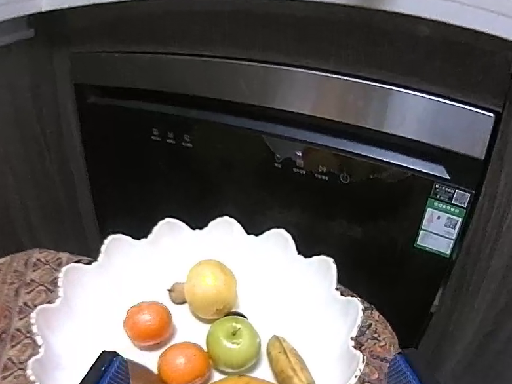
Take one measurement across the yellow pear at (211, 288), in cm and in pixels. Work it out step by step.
Actual size ≈ 5.5 cm
Endpoints: (186, 302), (235, 276)
Size in the image = √((235 - 186)² + (302 - 276)²) = 55 px
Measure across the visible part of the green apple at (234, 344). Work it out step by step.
Actual size ≈ 4.6 cm
Endpoints: (208, 355), (259, 335)
Size in the image = √((259 - 208)² + (355 - 335)²) = 55 px
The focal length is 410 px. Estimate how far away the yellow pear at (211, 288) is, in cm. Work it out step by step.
Distance = focal length × actual size / size in the image = 410 × 5.5 / 55 = 41.0 cm
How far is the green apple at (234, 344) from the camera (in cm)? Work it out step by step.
Distance = focal length × actual size / size in the image = 410 × 4.6 / 55 = 34.3 cm
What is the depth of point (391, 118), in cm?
38.4
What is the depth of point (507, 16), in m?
0.253
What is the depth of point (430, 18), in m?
0.289
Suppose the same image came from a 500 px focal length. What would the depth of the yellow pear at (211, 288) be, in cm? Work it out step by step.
Distance = focal length × actual size / size in the image = 500 × 5.5 / 55 = 50.0 cm
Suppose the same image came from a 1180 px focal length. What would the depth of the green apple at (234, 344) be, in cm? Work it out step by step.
Distance = focal length × actual size / size in the image = 1180 × 4.6 / 55 = 98.7 cm
